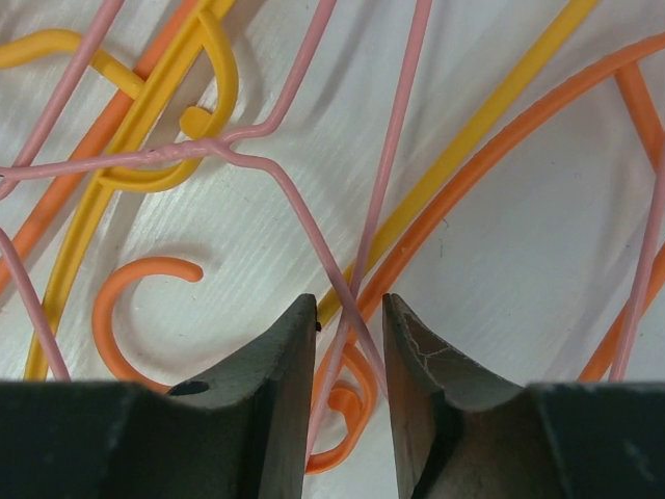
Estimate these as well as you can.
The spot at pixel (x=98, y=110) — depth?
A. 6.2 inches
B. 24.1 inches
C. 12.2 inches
A. 6.2 inches
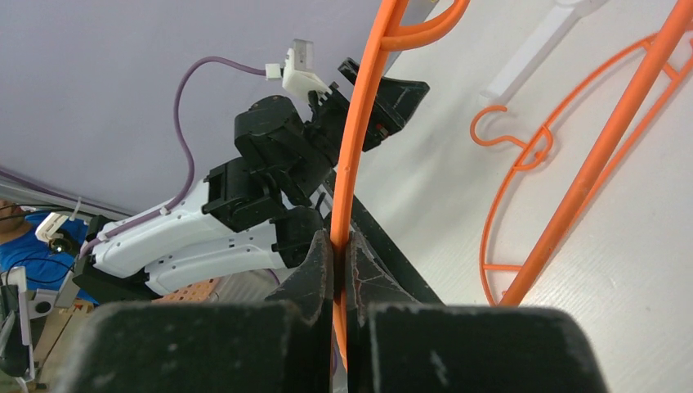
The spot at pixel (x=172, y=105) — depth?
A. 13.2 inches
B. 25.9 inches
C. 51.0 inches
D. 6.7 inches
B. 25.9 inches
